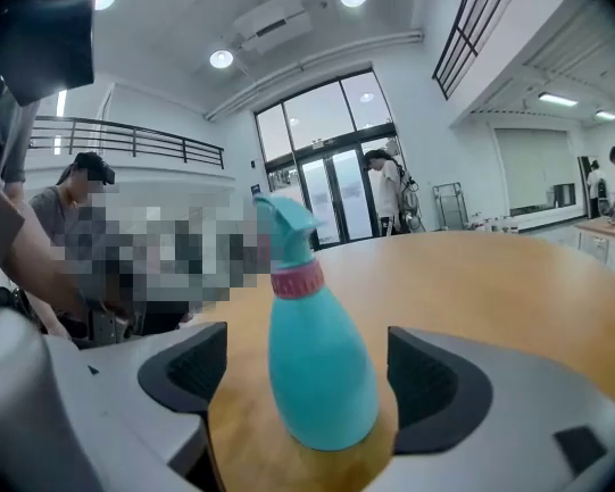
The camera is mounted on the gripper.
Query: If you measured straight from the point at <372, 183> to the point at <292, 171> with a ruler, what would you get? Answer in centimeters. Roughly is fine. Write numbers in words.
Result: one hundred ninety-three centimetres
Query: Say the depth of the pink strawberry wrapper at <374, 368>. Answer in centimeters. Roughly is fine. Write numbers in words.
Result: can't see any pink strawberry wrapper
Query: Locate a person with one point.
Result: <385, 197>
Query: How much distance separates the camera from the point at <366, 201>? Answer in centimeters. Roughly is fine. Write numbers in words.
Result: three hundred sixty-seven centimetres
